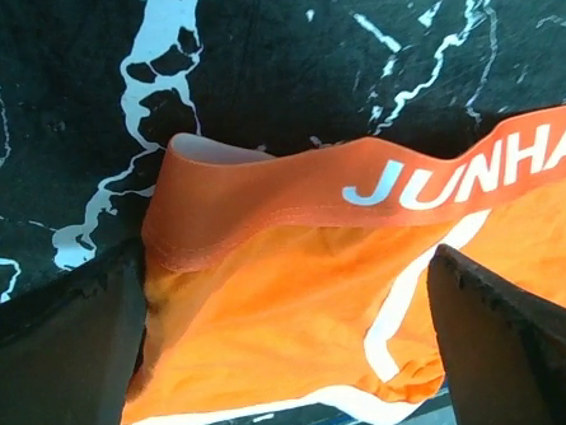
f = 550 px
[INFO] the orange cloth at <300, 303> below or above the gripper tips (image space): below
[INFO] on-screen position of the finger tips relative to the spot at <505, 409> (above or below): above
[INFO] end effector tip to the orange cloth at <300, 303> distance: 4.5cm
